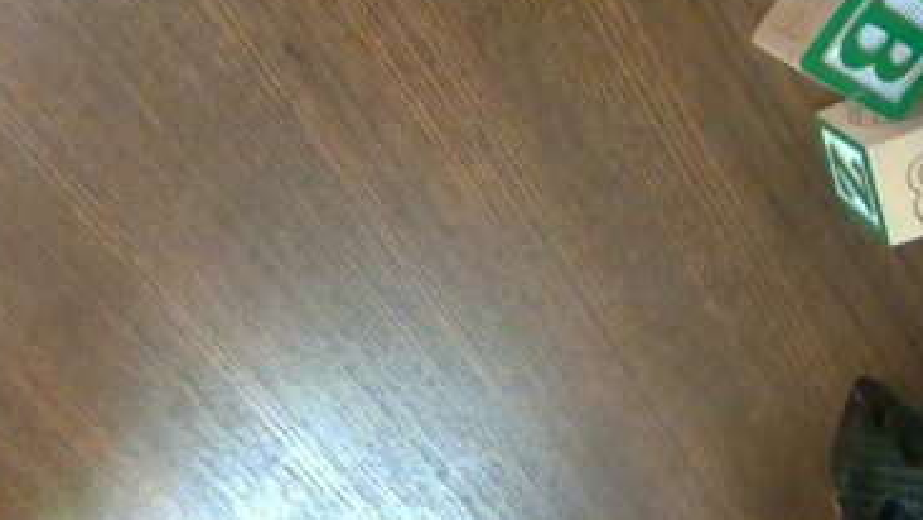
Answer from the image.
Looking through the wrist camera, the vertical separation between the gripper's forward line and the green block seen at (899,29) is 1.6 centimeters up.
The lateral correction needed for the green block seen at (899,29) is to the right.
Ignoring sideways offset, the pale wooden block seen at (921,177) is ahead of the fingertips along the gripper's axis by 10.5 centimeters.
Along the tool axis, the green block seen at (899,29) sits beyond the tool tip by 11.0 centimeters.
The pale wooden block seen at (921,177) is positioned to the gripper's right.
